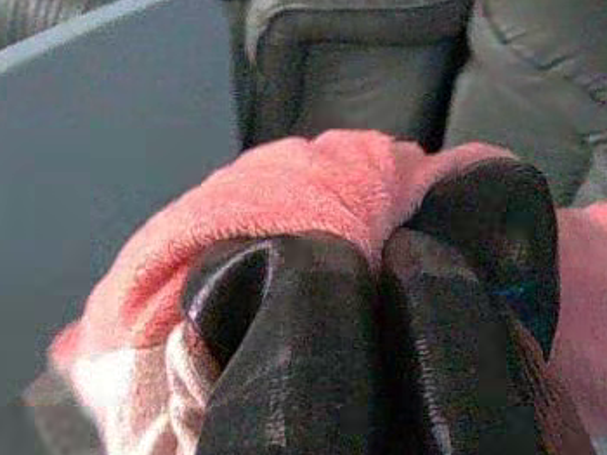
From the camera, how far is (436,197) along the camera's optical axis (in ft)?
0.372

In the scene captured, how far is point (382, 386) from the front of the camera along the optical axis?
0.067m

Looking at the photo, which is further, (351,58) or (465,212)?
(351,58)

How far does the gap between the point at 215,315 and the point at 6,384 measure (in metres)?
0.404

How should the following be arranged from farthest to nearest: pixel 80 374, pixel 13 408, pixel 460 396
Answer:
1. pixel 13 408
2. pixel 80 374
3. pixel 460 396

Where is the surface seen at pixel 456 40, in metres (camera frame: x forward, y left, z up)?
(0.725, -0.159, 0.192)

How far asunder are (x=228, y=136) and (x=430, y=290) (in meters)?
0.514

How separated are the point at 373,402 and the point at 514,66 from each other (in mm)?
634

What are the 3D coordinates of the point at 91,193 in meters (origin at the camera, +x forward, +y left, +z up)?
(0.466, 0.138, 0.022)

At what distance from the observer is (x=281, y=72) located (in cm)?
80.4

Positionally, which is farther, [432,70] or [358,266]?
[432,70]

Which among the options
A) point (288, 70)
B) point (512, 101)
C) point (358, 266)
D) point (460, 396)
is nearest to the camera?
point (460, 396)

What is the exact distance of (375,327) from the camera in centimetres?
7.4

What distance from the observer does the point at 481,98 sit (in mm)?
721

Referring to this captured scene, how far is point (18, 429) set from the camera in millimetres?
483

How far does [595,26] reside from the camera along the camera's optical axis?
635 mm

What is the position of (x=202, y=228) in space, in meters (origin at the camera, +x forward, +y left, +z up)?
(0.119, 0.017, 0.000)

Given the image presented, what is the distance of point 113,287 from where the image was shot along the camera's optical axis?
5.16 inches

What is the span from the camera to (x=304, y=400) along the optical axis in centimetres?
6.1

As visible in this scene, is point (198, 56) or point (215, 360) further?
point (198, 56)

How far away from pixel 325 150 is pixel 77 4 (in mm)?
867

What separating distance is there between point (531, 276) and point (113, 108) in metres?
0.405

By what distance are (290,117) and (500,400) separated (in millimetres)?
814
